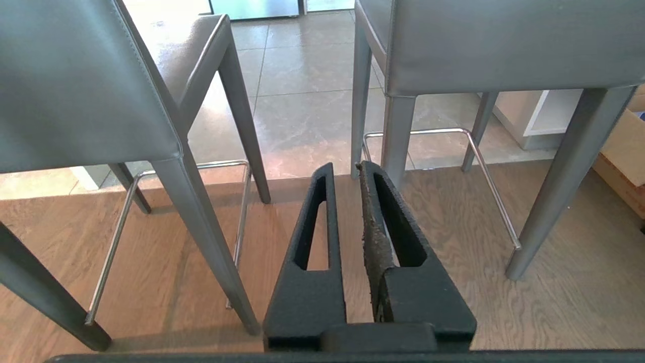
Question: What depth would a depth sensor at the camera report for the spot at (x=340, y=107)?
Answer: about 1423 mm

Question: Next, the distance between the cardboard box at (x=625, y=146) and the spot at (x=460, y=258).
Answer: about 550 mm

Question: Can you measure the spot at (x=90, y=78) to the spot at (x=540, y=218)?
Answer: about 770 mm

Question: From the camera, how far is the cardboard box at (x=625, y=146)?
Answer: about 883 mm

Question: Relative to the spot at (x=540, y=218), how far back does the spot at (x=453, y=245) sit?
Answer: about 230 mm

